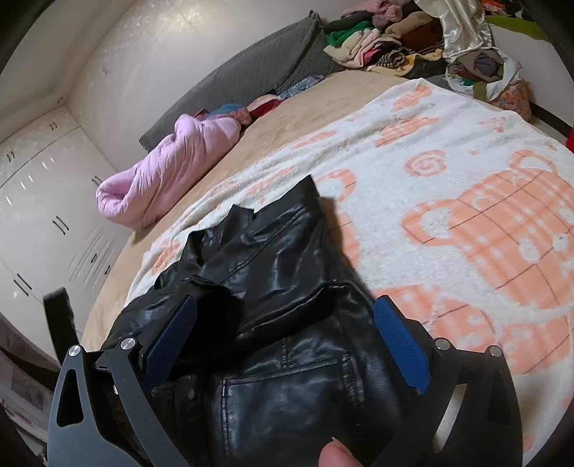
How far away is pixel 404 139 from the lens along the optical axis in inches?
12.41

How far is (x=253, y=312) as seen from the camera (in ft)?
0.716

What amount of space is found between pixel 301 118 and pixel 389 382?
34.67 inches

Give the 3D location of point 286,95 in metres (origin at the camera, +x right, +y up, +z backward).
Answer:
(0.005, 1.130, -1.509)

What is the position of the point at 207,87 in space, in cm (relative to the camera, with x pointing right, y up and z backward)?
(-73.0, 138.5, -161.4)

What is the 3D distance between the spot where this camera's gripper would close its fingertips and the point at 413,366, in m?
0.083

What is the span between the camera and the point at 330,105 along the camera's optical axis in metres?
0.725

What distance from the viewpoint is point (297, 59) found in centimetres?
141.0

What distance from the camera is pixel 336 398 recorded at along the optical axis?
0.433 ft

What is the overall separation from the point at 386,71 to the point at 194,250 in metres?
1.454

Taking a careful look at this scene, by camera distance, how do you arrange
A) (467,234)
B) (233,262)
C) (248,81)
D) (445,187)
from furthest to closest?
(248,81)
(233,262)
(445,187)
(467,234)

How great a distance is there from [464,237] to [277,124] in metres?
0.959

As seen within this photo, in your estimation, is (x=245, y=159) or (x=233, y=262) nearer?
(x=233, y=262)

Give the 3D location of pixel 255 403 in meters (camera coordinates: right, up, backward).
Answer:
(-0.028, -0.156, -0.160)

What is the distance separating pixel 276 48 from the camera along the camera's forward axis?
4.501ft

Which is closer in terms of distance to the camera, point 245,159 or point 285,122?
point 245,159

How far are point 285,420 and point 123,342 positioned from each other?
0.148m

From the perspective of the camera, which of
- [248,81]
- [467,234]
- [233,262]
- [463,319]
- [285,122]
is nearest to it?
[463,319]

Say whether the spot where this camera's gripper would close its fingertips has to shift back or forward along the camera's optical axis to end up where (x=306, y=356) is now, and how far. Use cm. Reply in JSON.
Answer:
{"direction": "forward", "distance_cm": 4.7}

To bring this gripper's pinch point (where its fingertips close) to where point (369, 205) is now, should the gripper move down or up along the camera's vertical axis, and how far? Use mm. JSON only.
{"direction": "up", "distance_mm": 76}

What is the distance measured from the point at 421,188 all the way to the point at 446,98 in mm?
329

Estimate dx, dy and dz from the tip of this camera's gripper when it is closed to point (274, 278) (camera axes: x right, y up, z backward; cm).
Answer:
(-1.3, -1.0, -11.0)

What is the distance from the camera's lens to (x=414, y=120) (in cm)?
33.7

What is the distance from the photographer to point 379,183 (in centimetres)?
28.7

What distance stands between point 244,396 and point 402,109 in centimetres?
58.4

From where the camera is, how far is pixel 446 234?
6.94 inches

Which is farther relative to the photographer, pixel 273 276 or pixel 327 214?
pixel 327 214
